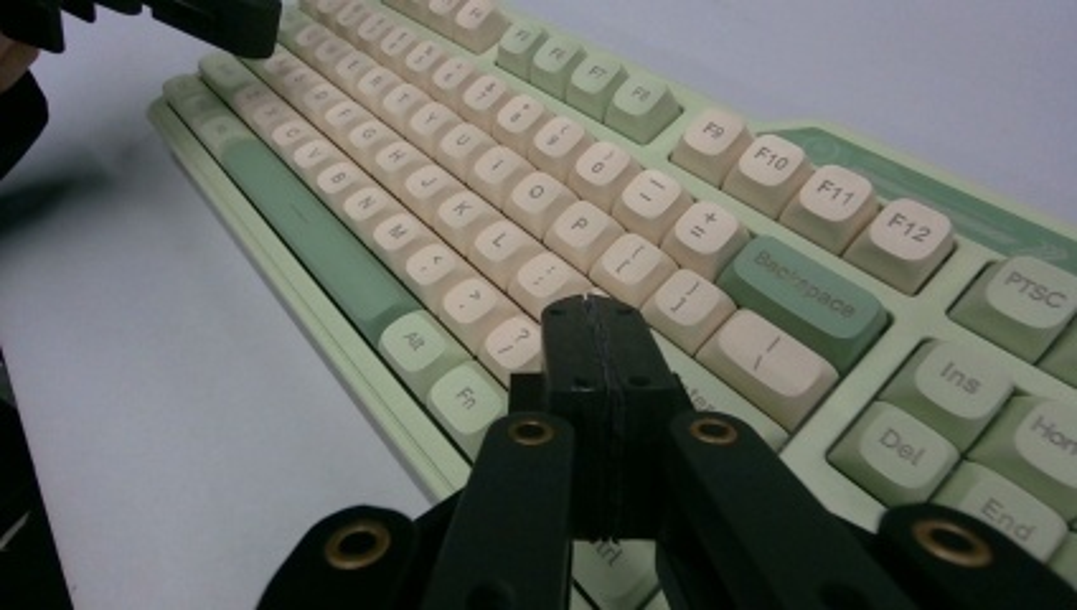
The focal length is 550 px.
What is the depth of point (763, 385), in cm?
12.2
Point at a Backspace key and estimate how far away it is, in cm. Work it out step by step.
Position in the image: (803, 296)
Edge pixels: (740, 255), (870, 344)
Size in the image = sqrt((870 - 740)^2 + (344 - 255)^2) = 158 px
True size: about 3.5 cm
Depth = focal length * true size / size in the image = 550 * 3.5 / 158 = 12.2 cm
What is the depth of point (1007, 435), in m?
0.106
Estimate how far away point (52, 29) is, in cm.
19.4
